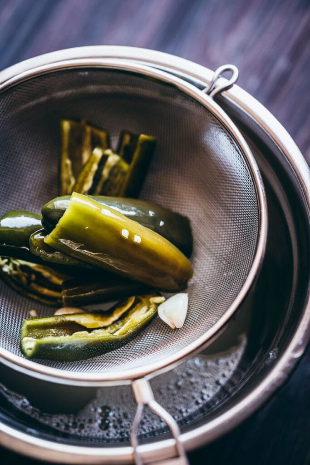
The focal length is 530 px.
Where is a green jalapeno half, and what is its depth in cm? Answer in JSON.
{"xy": [136, 213], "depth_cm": 26.1}
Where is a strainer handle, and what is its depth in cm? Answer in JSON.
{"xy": [225, 86], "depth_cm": 25.6}
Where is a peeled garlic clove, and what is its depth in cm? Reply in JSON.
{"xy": [174, 310], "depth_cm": 26.2}
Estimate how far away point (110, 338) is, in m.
0.25
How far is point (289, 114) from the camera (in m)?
0.30
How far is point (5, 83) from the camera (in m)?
0.26
